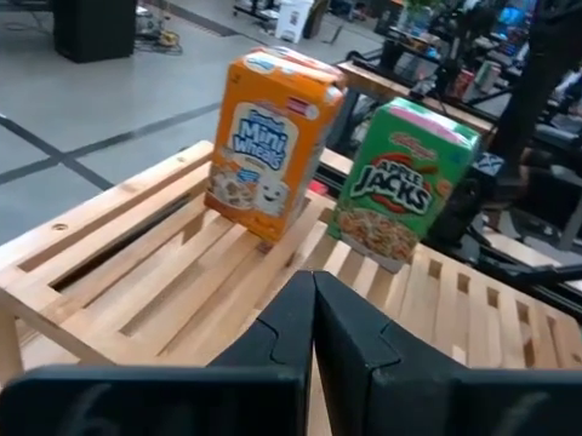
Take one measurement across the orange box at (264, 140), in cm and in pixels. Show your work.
True size ~ 12.9 cm
Endpoints: (235, 220), (294, 61)
Size in the image = sqrt((294 - 235)**2 + (220 - 61)**2) = 170 px
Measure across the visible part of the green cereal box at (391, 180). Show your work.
True size ~ 7.3 cm
Endpoints: (354, 162), (442, 205)
Size in the image = sqrt((442 - 354)**2 + (205 - 162)**2) = 98 px
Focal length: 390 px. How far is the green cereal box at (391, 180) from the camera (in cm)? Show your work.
Depth = focal length * true size / size in the image = 390 * 7.3 / 98 = 29.1 cm
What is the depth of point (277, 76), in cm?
25.8
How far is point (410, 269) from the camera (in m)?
0.34
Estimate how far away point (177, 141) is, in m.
2.48
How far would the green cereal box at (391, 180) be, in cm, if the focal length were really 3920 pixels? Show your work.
Depth = focal length * true size / size in the image = 3920 * 7.3 / 98 = 292.0 cm
